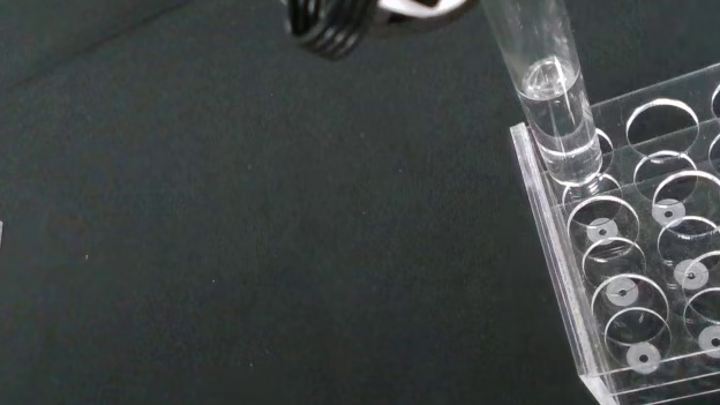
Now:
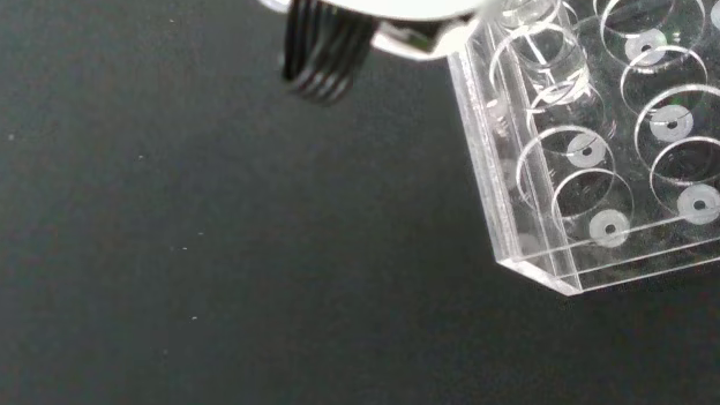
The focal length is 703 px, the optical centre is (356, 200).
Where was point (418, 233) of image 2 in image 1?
[475, 353]
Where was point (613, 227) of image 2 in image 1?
[646, 357]
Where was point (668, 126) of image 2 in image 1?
[688, 276]
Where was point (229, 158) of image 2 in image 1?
[303, 279]
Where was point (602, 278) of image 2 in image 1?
[635, 400]
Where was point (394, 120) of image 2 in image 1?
[454, 255]
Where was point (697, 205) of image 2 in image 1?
[714, 342]
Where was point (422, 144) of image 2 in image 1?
[479, 277]
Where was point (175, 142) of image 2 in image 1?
[254, 262]
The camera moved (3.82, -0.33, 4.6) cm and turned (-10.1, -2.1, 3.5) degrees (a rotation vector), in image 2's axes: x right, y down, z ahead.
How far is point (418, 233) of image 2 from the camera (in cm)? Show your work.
Same point in image 1: (475, 353)
Lens distortion: small
Corrected for the turn = (475, 353) rotated by (10.1, 2.1, -3.5) degrees = (504, 219)
Disparity in x = 504 - 418 = 86 px
Pixels from centre = 504 - 356 = 148 px
Depth = (focal length * move right - pixels from centre * move ahead) / disparity = (703 * 3.82 - 148 * 4.6) / 86 = (2685.46 - 680.8) / 86 = 2004.66 / 86 = 23.3 cm
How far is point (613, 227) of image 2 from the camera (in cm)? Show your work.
Same point in image 1: (646, 357)
Lens distortion: small
Corrected for the turn = (646, 357) rotated by (10.1, 2.1, -3.5) degrees = (675, 214)
Disparity in x = 675 - 613 = 62 px
Pixels from centre = 675 - 356 = 319 px
Depth = (focal length * move right - pixels from centre * move ahead) / disparity = (703 * 3.82 - 319 * 4.6) / 62 = (2685.46 - 1467.4) / 62 = 1218.06 / 62 = 19.6 cm
